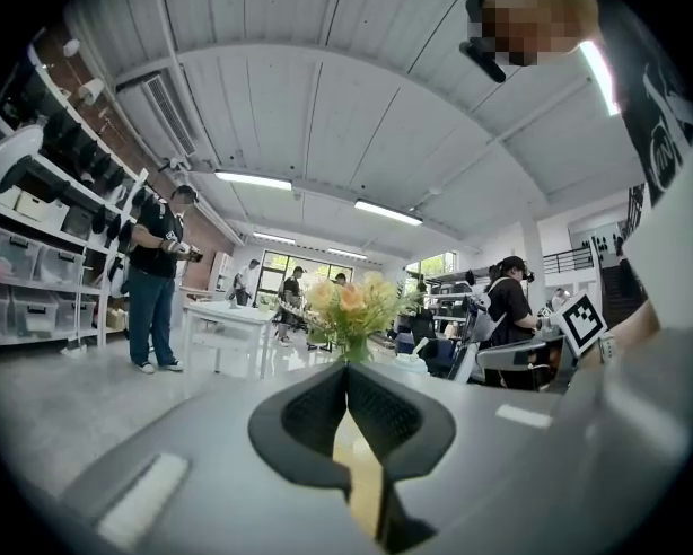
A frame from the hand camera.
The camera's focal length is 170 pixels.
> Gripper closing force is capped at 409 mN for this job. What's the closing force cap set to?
409 mN
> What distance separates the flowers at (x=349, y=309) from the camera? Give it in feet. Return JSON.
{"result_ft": 0.7}
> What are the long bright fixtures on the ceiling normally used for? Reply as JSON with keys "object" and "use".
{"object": "ceiling light", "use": "lighting the room"}
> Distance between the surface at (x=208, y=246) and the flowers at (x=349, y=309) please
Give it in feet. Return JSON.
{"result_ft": 17.6}
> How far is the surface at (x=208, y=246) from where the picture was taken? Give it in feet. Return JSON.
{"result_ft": 12.8}
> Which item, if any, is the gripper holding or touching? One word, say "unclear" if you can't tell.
Unclear
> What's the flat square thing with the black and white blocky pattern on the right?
It's a fiducial marker, the kind used for visual tracking.
